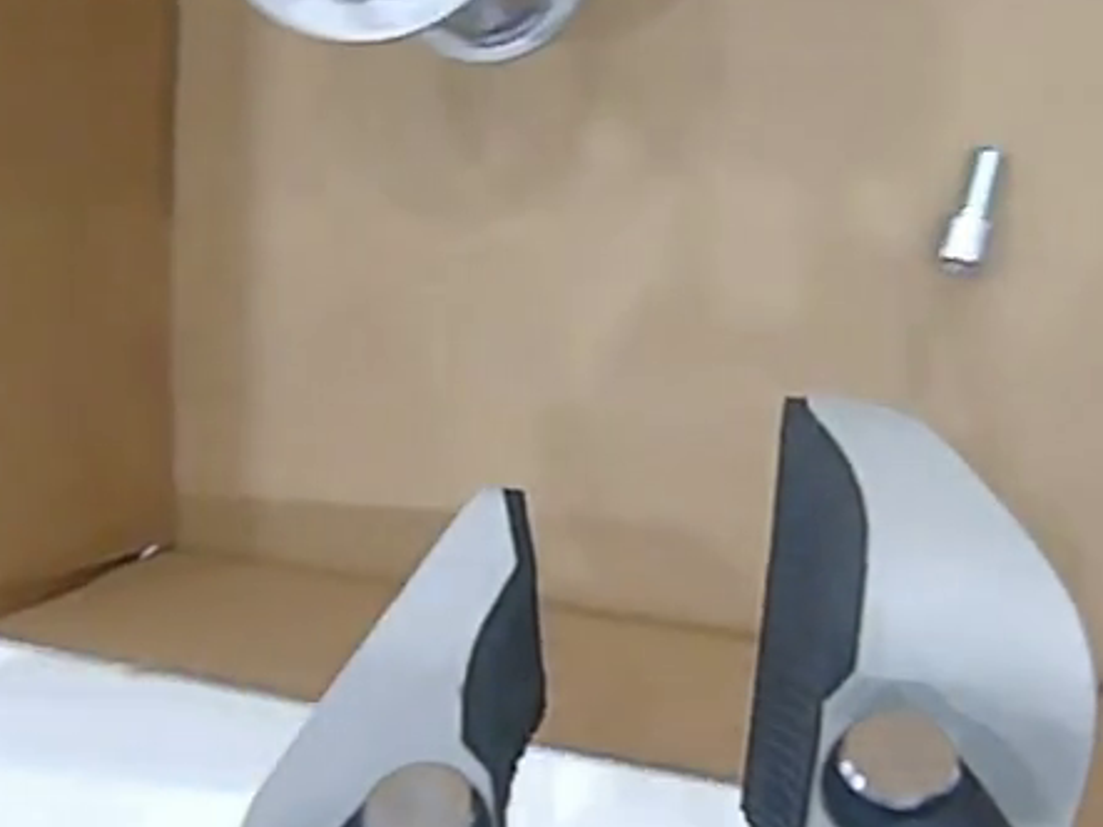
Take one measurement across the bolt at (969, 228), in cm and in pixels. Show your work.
Actual span ≈ 2.5 cm
Opposite edges: (954, 275), (997, 147)
Span in pixels = √((997 − 954)² + (275 − 147)²) = 135 px
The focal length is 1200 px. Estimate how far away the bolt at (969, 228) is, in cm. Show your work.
Distance from the camera = focal length × actual span / span in pixels = 1200 × 2.5 / 135 = 22.2 cm
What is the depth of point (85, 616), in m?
0.222
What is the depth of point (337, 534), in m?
0.259
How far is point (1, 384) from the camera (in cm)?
21.2
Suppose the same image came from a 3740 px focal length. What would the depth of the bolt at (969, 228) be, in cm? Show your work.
Distance from the camera = focal length × actual span / span in pixels = 3740 × 2.5 / 135 = 69.3 cm
